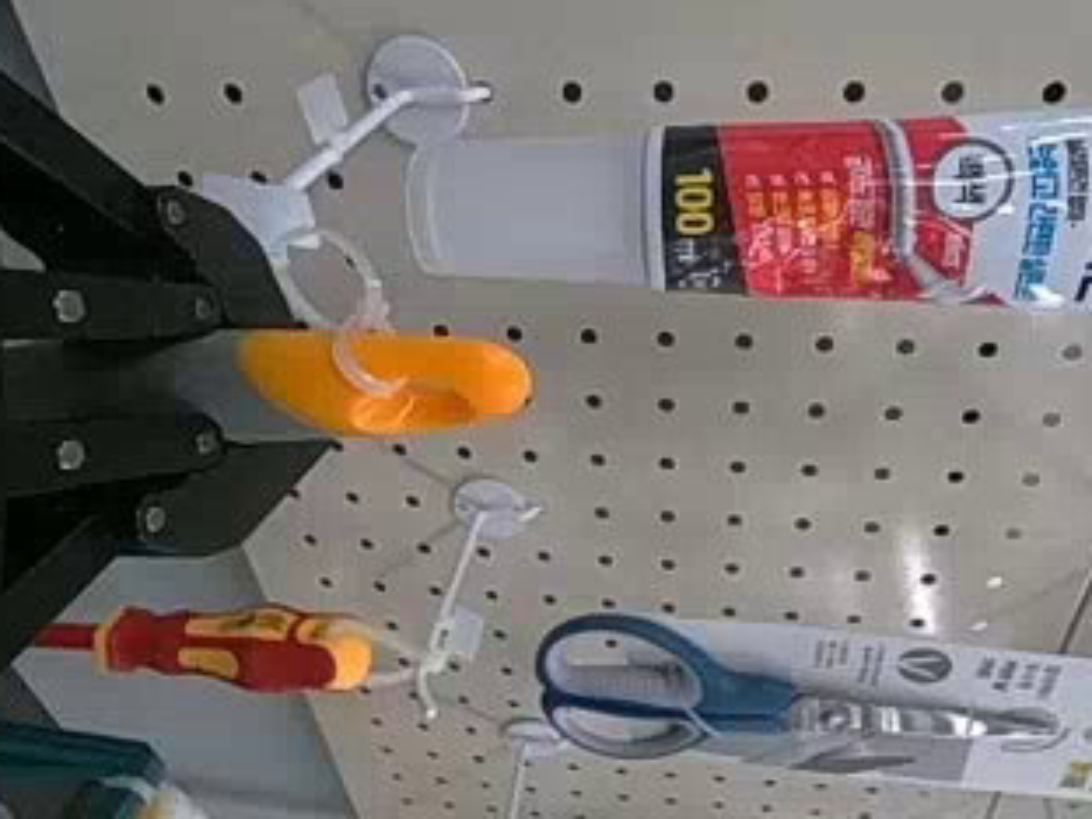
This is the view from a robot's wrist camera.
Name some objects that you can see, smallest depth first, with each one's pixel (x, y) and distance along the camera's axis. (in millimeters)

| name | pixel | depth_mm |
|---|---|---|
| white pegboard hook | [421, 92] | 239 |
| blue handled scissors | [687, 701] | 255 |
| white pegboard hook | [488, 509] | 335 |
| white pegboard hook | [533, 740] | 433 |

